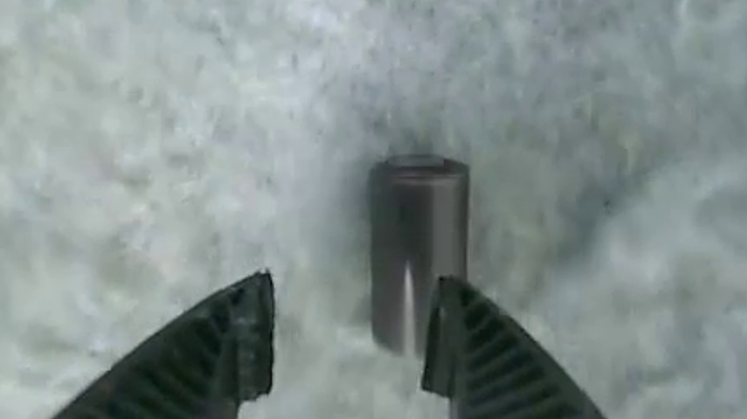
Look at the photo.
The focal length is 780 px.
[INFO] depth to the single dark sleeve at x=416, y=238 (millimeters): 143
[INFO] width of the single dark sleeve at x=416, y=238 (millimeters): 18
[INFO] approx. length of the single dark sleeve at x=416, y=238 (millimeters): 38
